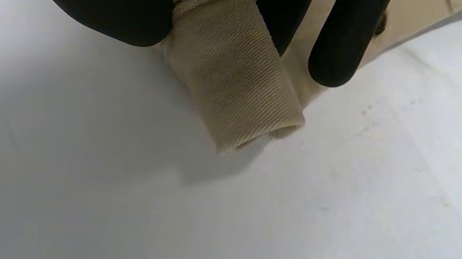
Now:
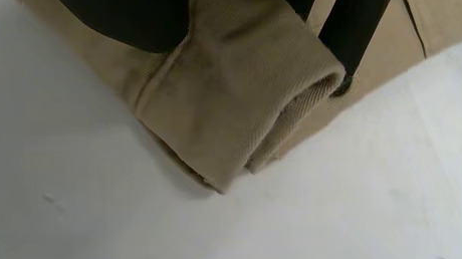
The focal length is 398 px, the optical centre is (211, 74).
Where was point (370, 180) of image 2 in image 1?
out of view
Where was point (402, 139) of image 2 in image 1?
[408, 203]
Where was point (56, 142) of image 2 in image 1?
out of view
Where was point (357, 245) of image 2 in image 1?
out of view
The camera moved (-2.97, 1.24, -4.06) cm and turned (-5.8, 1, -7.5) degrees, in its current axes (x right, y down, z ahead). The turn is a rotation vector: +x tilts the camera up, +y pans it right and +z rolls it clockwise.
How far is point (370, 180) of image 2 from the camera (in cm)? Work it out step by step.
Match in image 1: out of view, so can't triangulate
Estimated depth ≈ 19.1 cm
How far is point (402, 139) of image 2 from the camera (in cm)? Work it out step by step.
Match in image 1: (408, 203)
Lens distortion: small
Without the rotation = (408, 203) rotated by (5.8, -1, 7.5) degrees = (379, 182)
Parallax in y = 182 − 139 = 43 px
Pixels from centre = 182 − 74 = 108 px
Depth = (focal length × move down − pixels from centre × move ahead) / parallax = (398 × 1.24 − 108 × (-4.06)) / 43 = (493.52 − (-438.48)) / 43 = 932 / 43 = 21.7 cm
